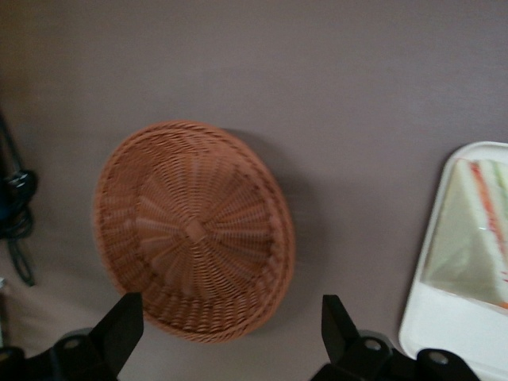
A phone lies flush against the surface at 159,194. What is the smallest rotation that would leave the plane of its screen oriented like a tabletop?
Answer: 1°
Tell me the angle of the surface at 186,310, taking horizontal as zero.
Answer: 61°
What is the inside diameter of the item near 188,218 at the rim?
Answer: 273 mm
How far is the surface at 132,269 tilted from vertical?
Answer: 31°
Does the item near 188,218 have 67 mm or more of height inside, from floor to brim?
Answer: No
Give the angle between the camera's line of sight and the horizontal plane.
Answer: 68°
